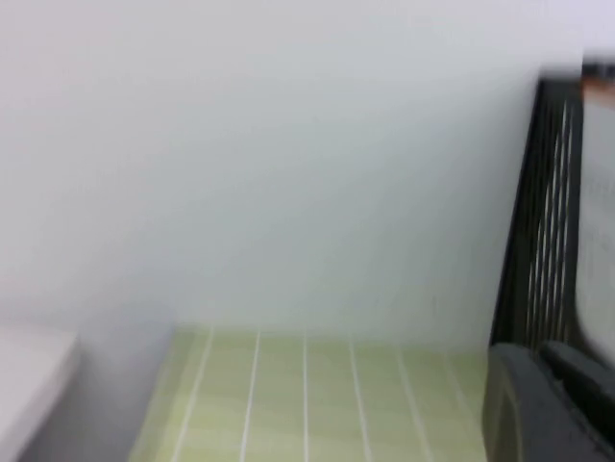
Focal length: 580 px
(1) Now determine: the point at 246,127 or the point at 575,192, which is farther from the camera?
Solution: the point at 246,127
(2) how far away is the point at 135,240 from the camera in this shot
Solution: approximately 57.5 cm
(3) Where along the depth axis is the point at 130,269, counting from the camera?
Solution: approximately 58.5 cm
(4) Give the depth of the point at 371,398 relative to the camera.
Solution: approximately 51.2 cm
